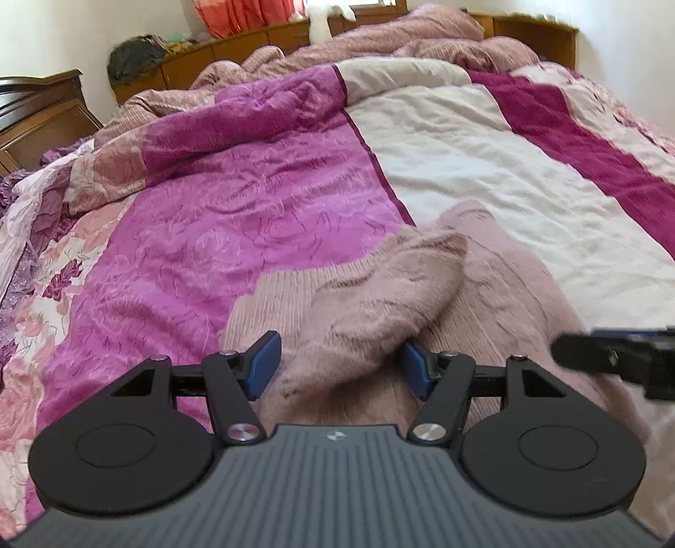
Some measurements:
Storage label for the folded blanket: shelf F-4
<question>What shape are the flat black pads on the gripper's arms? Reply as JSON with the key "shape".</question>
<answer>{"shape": "round"}</answer>
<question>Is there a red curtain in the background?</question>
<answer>Yes, some red fabric hangs like a curtain at the back.</answer>
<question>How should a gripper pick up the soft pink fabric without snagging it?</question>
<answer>Pinch a fold gently, lift slowly</answer>
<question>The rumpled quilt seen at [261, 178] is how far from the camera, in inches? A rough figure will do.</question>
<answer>17 inches.</answer>
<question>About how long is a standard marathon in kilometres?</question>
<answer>A standard marathon is about 42.2 kilometres long.</answer>
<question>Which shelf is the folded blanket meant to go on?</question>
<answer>The folded blanket should go on shelf F-4.</answer>
